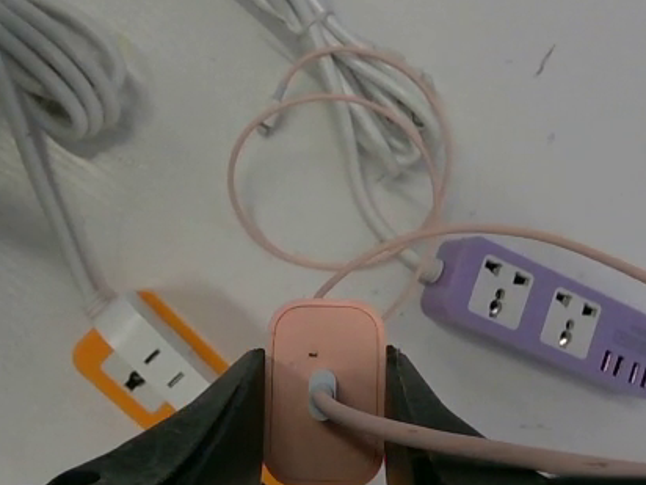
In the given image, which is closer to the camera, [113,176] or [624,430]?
[113,176]

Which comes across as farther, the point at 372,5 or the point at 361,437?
the point at 372,5

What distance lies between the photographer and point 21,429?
11.81 inches

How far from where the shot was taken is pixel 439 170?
1.209 ft

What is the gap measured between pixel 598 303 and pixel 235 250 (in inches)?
8.39

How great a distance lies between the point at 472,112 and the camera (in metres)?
0.378

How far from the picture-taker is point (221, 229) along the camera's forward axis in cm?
33.3

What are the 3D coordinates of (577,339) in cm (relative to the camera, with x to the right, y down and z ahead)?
(14.9, 5.7, 35.1)

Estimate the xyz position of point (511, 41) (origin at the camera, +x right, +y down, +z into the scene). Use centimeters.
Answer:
(11.8, -12.5, 38.8)

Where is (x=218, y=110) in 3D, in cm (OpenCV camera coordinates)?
(-5.5, -7.0, 33.7)

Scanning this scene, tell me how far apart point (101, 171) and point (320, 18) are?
0.446 ft

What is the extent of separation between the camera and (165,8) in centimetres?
33.4

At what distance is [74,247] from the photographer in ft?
1.020

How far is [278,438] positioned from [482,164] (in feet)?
1.033

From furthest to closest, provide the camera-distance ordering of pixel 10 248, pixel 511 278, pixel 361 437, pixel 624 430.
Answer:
pixel 624 430 → pixel 511 278 → pixel 10 248 → pixel 361 437

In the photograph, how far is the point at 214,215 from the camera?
33.2 cm

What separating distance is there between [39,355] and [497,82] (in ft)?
0.990

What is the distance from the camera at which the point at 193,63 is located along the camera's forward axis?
33.6 centimetres

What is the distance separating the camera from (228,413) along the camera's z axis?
0.100 meters

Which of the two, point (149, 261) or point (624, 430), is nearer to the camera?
point (149, 261)

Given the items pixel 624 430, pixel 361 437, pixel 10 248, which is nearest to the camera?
pixel 361 437

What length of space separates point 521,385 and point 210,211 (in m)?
0.215
